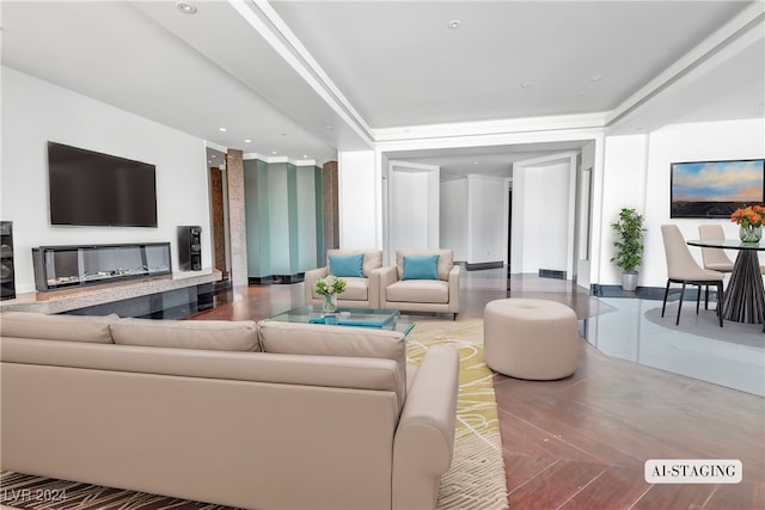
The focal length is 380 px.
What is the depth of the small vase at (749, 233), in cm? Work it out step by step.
Opposite edges: (739, 234), (763, 234)
Physical size ≈ 27.4 cm
Size in the image = 763 − 739 = 24 px
Distance = focal length × physical size / size in the image = 380 × 27.4 / 24 = 433.8 cm
